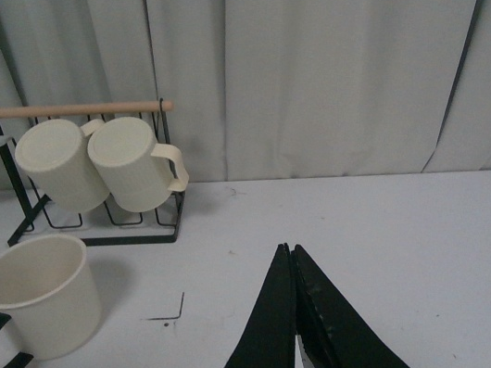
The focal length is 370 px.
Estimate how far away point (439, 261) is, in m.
0.458
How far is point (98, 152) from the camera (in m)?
0.404
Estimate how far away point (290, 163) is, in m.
0.610
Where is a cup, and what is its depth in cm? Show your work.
Location: (39, 286)
Opposite edges: (5, 252), (53, 358)
Span in pixels = sqrt((53 - 5)^2 + (358 - 252)^2) = 116 px
Physical span: about 11.1 cm
Distance from the camera = focal length * physical span / span in pixels = 370 * 11.1 / 116 = 35.4 cm
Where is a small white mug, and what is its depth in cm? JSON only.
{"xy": [52, 155], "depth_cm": 40.0}
